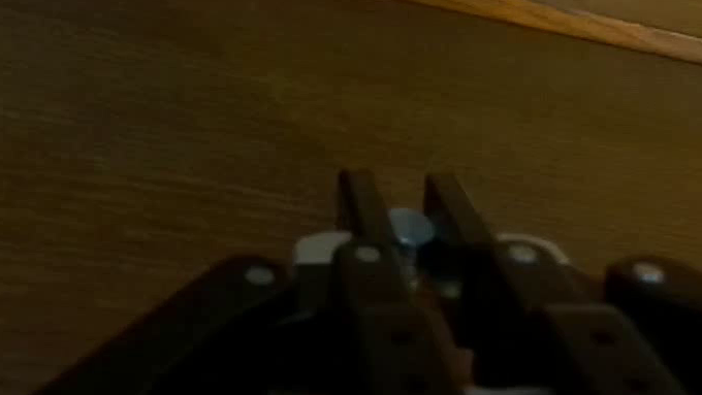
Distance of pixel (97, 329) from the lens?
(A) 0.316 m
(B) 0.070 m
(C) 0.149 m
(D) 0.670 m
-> C
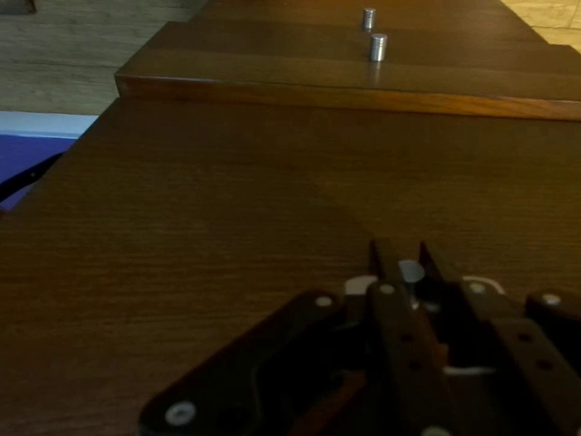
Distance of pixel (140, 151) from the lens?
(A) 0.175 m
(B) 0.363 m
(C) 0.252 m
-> C
